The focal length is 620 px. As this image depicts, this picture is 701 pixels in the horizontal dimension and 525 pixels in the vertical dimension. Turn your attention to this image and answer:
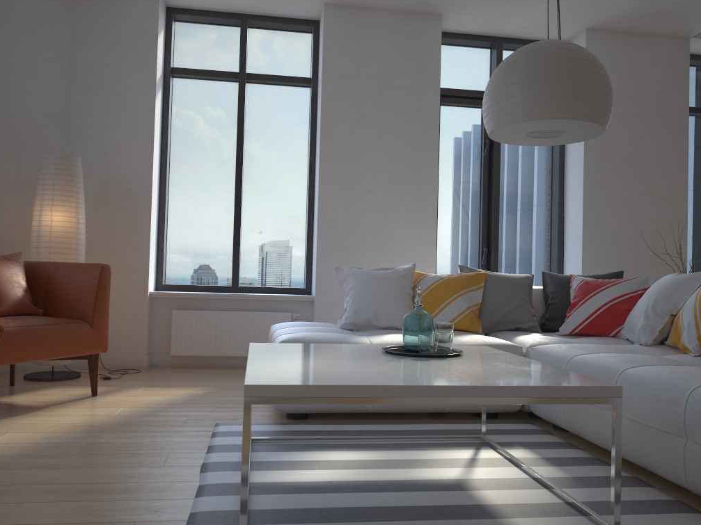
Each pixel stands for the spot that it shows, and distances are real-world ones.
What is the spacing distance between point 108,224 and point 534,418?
339cm

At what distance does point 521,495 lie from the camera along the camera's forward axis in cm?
211

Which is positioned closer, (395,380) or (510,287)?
(395,380)

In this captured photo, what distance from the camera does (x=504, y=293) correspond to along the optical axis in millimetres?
4017

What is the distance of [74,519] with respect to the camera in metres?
1.83

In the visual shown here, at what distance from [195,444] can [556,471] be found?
1498 millimetres

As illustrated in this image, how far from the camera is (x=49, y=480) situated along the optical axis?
216 centimetres

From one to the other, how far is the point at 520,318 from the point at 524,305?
0.10 m

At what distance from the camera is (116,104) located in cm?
479

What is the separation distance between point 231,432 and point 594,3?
14.2ft

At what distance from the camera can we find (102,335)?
3.67m

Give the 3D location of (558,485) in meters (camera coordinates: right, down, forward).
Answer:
(0.75, 0.81, 2.23)

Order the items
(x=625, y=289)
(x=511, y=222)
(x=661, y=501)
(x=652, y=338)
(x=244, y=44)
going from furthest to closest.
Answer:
1. (x=511, y=222)
2. (x=244, y=44)
3. (x=625, y=289)
4. (x=652, y=338)
5. (x=661, y=501)

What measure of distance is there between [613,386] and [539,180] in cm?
427

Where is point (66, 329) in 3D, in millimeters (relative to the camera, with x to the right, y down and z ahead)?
(-1581, 372, 3434)

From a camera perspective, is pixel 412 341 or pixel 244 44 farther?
pixel 244 44

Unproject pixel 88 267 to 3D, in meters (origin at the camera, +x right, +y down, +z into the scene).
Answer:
(-1.58, 0.03, 3.71)

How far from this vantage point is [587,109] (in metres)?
2.70

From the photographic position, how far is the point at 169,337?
4.95 m

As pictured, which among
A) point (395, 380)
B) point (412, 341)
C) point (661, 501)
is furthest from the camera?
point (412, 341)

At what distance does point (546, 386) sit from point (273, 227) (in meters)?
3.90

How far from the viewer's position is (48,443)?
2.62 meters

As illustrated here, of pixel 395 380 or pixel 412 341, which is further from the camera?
pixel 412 341
